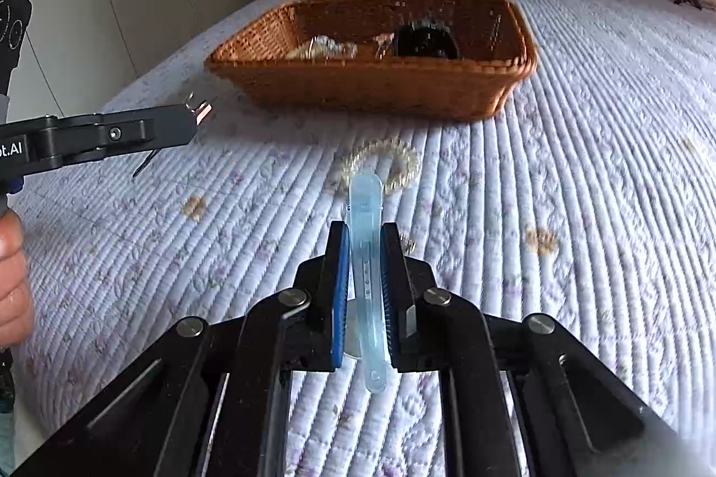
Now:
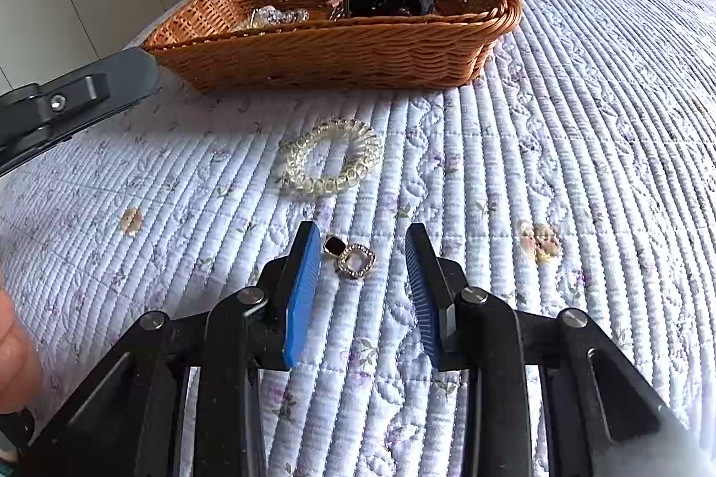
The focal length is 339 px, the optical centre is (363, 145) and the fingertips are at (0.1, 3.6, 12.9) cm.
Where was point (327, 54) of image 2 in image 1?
[375, 86]
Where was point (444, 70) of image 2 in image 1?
[473, 106]
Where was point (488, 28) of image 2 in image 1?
[510, 75]
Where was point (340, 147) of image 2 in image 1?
[387, 161]
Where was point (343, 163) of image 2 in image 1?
[389, 173]
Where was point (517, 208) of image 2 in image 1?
[524, 215]
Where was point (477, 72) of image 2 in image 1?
[499, 109]
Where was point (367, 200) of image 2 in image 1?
[408, 203]
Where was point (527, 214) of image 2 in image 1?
[532, 219]
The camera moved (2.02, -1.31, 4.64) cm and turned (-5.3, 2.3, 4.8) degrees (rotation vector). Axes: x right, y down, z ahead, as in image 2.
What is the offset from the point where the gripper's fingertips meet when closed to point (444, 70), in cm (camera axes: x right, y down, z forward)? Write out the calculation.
Same point in image 1: (473, 106)
Lens distortion: too large to triangulate
Estimated depth ≈ 20.2 cm
Right of the camera ≈ 5.0 cm
Down from the camera ≈ -4.6 cm
Offset = (right, down, depth) − fingertips = (5.0, -4.6, 20.2) − (0.1, 3.6, 12.9) = (4.9, -8.2, 7.3) cm
Between the fingers? no
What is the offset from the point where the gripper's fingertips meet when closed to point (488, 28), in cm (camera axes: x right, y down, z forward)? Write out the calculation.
Same point in image 1: (510, 75)
Lens distortion: too large to triangulate
Estimated depth ≈ 15.6 cm
Right of the camera ≈ 6.3 cm
Down from the camera ≈ -5.9 cm
Offset = (right, down, depth) − fingertips = (6.3, -5.9, 15.6) − (0.1, 3.6, 12.9) = (6.2, -9.5, 2.7) cm
Between the fingers? no
